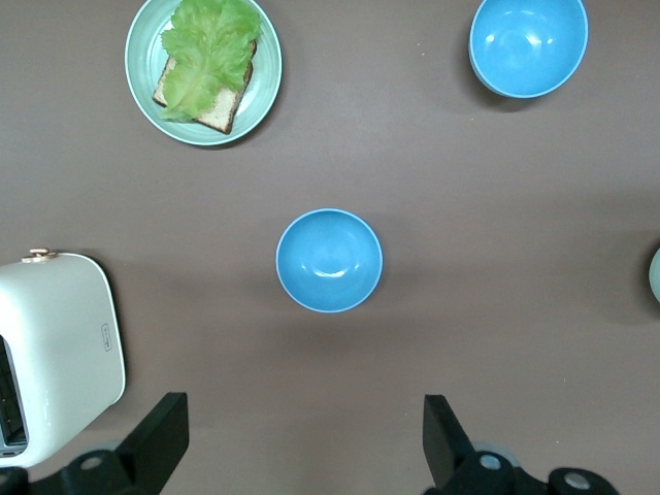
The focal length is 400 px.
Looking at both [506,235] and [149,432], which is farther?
[506,235]

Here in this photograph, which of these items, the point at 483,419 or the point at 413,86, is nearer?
the point at 413,86

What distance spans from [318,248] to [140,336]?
0.983 ft

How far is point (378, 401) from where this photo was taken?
59.1 centimetres

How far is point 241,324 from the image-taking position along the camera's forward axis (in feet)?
1.906

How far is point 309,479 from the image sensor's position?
61.6 centimetres

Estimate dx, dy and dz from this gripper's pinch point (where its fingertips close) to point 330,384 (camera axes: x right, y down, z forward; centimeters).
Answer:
(0.6, 13.3, 42.6)

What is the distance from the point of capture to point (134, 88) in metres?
0.516

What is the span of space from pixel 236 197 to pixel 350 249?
0.565ft

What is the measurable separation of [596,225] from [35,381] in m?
0.714

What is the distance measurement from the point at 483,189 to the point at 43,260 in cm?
59.1

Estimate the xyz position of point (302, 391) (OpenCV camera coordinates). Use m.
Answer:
(-0.045, 0.207, 0.593)

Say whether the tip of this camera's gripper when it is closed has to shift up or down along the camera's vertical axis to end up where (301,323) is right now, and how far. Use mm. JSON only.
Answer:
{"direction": "down", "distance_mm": 41}

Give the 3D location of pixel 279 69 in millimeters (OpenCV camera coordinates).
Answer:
(-68, -233, 509)

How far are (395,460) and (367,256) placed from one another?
324 mm

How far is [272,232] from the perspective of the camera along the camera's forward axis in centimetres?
55.9

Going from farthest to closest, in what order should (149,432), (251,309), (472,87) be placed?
(251,309), (472,87), (149,432)

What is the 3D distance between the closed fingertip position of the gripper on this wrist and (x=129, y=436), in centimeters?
6.9

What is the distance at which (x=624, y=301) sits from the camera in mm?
556

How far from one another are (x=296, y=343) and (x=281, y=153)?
0.891ft

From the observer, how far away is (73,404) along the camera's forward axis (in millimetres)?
477

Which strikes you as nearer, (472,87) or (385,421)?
(472,87)

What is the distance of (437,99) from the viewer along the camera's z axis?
524mm

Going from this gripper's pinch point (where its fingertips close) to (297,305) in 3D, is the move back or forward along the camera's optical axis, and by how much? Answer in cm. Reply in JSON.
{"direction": "forward", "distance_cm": 40.9}

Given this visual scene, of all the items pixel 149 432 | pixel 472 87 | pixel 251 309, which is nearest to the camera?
pixel 149 432

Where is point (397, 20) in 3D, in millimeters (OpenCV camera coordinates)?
(83, -299, 511)

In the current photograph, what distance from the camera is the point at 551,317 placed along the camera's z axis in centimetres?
56.2
